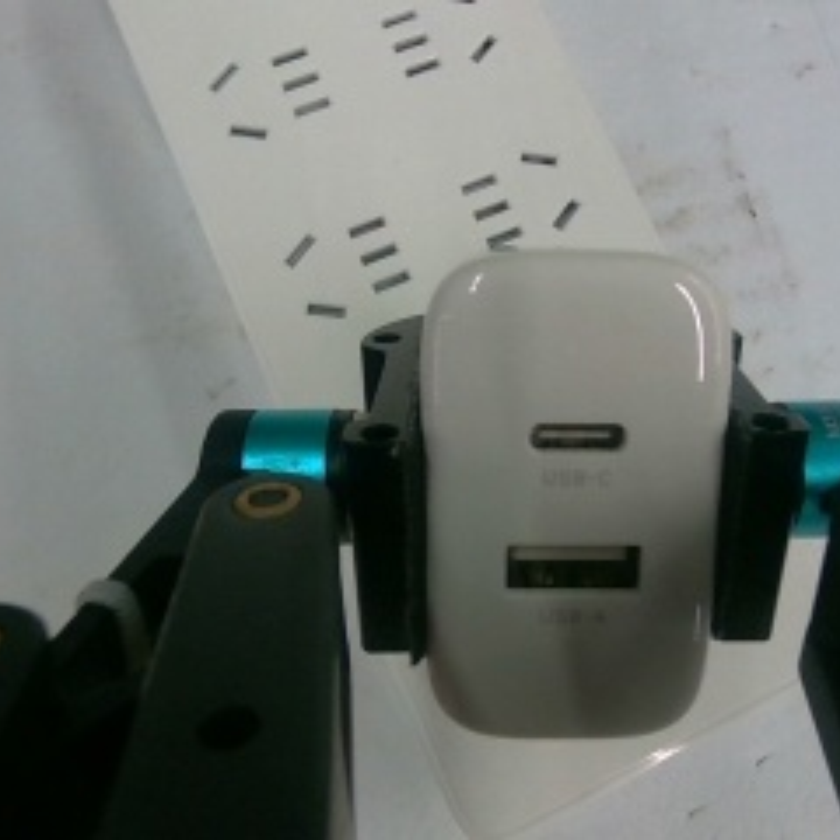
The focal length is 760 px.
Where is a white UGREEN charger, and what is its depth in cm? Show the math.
Pixel: (579, 362)
Edge pixels: (575, 253), (575, 736)
Size in the image = 736 - 253 = 483 px
Actual size ≈ 5.9 cm
Depth = focal length × actual size / size in the image = 760 × 5.9 / 483 = 9.3 cm
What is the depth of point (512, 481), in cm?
8.9
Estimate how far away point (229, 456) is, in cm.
8.8
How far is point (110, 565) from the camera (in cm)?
16.7
